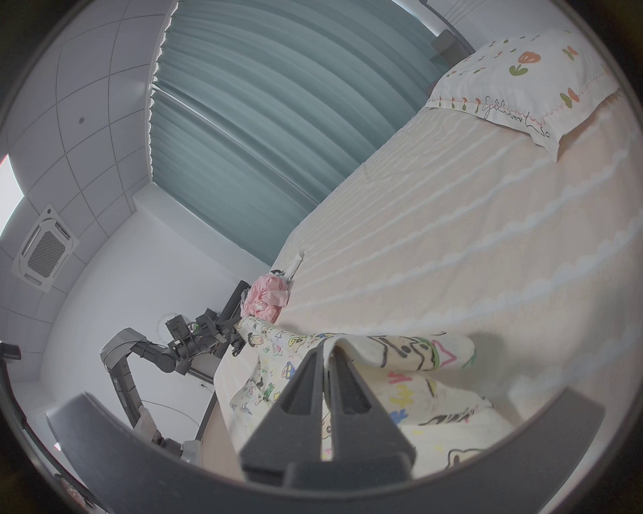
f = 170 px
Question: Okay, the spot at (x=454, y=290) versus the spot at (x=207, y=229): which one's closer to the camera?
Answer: The spot at (x=454, y=290) sits closer.

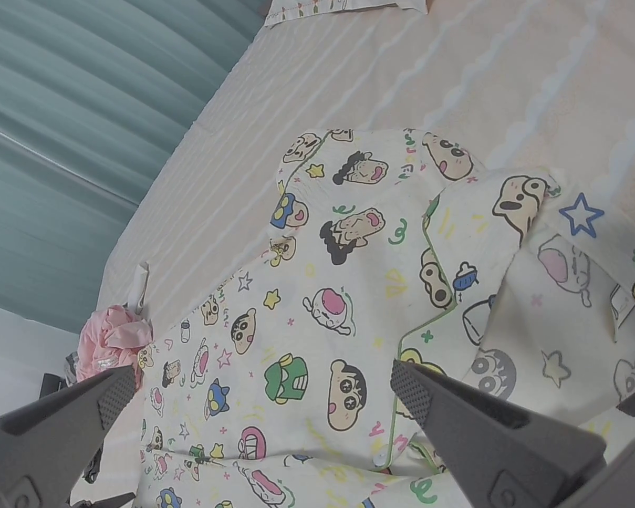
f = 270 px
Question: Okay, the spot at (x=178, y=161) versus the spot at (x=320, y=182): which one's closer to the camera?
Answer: The spot at (x=320, y=182) sits closer.

